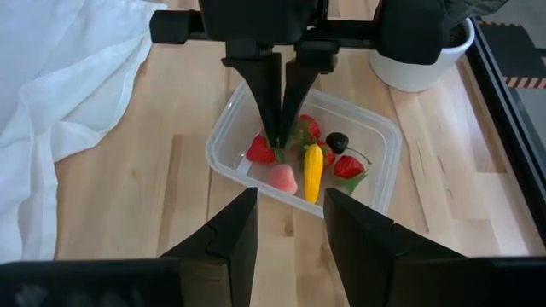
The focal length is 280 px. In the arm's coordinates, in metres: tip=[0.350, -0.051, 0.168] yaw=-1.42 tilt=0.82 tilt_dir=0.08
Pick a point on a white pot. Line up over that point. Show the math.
White pot: pixel (418, 72)
Spot straight below the gripper: (268, 253)
Offset right in the picture ≈ 0.186 m
Offset up in the picture ≈ 0.215 m
Picture right, in the arm's axes = (cos(yaw), sin(yaw)) = (cos(-1.42), sin(-1.42)) = (0.150, -0.989)
Picture up, in the arm's axes = (-sin(yaw), cos(yaw)) = (0.989, 0.150)
Move = offset right · picture right + offset up · picture up = 0.186 · (0.150, -0.989) + 0.215 · (0.989, 0.150) = (0.241, -0.152) m
New position = tip + move = (0.350, -0.051) + (0.241, -0.152) = (0.591, -0.203) m
Length of the move = √(0.241² + (-0.152)²) = 0.285 m
Lined up to begin with (within 0.02 m)? 0.285 ≥ 0.02, so no
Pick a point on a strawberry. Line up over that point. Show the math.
Strawberry: pixel (260, 152)
Spot straight below the gripper: (268, 253)
Offset right in the picture ≈ -0.011 m
Offset up in the picture ≈ 0.097 m
Picture right, in the arm's axes = (cos(yaw), sin(yaw)) = (cos(-1.42), sin(-1.42)) = (0.150, -0.989)
Picture up, in the arm's axes = (-sin(yaw), cos(yaw)) = (0.989, 0.150)
Move = offset right · picture right + offset up · picture up = -0.011 · (0.150, -0.989) + 0.097 · (0.989, 0.150) = (0.094, 0.025) m
New position = tip + move = (0.350, -0.051) + (0.094, 0.025) = (0.444, -0.026) m
Length of the move = √(0.094² + 0.025²) = 0.097 m
Lined up to begin with (within 0.02 m)? 0.097 ≥ 0.02, so no
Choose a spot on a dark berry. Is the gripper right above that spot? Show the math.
Dark berry: pixel (337, 141)
Spot straight below the gripper: (268, 253)
Offset right in the picture ≈ 0.073 m
Offset up in the picture ≈ 0.114 m
Picture right, in the arm's axes = (cos(yaw), sin(yaw)) = (cos(-1.42), sin(-1.42)) = (0.150, -0.989)
Picture up, in the arm's axes = (-sin(yaw), cos(yaw)) = (0.989, 0.150)
Move = offset right · picture right + offset up · picture up = 0.073 · (0.150, -0.989) + 0.114 · (0.989, 0.150) = (0.124, -0.055) m
New position = tip + move = (0.350, -0.051) + (0.124, -0.055) = (0.474, -0.106) m
Length of the move = √(0.124² + (-0.055)²) = 0.136 m
Lined up (within 0.02 m)? 0.136 ≥ 0.02, so no
